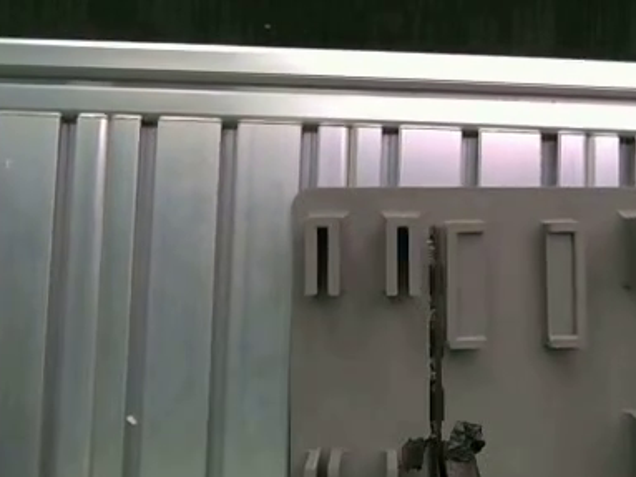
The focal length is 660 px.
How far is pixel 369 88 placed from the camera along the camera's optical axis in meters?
0.328

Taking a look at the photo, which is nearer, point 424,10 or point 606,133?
point 606,133

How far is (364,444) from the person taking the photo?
0.316m

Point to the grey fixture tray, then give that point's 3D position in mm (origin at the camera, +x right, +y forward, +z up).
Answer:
[364,381], at (23, 315, -67)

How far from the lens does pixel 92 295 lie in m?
0.331

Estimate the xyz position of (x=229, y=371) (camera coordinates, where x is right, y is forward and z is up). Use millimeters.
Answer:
(-41, 327, -63)

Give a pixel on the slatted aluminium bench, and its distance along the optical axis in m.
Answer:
[67,283], 0.332 m

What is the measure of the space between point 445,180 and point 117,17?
977 mm

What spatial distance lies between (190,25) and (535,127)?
0.920 m

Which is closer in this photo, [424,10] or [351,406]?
[351,406]

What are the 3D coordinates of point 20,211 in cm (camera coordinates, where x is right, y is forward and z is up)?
(-14.2, 33.3, 1.3)

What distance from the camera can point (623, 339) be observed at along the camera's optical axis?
30.4 centimetres

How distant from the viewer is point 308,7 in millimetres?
1095

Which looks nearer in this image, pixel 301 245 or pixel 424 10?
pixel 301 245

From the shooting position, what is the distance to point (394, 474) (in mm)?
307

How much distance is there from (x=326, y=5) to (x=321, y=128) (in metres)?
0.842

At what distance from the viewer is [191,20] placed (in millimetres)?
1118

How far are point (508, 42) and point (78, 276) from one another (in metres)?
0.924

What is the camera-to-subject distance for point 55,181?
0.333 m
